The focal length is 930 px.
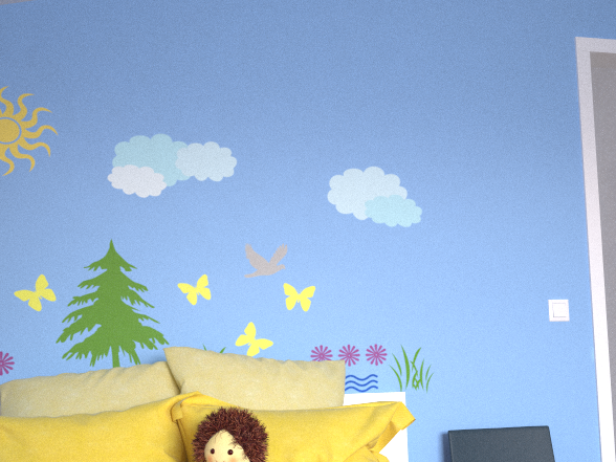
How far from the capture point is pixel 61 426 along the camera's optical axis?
232cm

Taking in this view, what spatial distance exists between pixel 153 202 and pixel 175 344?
18.6 inches

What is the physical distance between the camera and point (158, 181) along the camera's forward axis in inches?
123

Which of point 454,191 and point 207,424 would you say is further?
point 454,191

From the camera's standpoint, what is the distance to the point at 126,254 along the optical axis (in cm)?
305

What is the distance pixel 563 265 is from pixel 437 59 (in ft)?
2.89

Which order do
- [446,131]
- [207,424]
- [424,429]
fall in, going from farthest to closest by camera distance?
[446,131]
[424,429]
[207,424]

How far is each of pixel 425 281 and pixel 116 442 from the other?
1356 mm

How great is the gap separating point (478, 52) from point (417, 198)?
610 millimetres

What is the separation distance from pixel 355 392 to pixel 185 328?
2.01 ft

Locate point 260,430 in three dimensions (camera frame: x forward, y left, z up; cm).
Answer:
(223, 12, -48)

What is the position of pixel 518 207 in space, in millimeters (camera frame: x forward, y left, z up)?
(3386, -768, 84)

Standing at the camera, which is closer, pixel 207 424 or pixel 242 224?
pixel 207 424

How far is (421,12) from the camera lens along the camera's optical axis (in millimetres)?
3450

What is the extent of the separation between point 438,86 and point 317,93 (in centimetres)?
45

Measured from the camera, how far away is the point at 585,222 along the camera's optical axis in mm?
3434

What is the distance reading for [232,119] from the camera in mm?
3218

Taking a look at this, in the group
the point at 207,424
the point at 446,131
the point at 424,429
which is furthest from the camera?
the point at 446,131

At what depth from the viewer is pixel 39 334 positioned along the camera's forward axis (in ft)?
9.67

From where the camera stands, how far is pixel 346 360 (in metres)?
3.14

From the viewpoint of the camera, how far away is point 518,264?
3.34m

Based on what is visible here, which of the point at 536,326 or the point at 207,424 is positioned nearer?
the point at 207,424

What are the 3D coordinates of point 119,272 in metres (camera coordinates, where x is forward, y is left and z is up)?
(3.04, 0.61, -0.14)
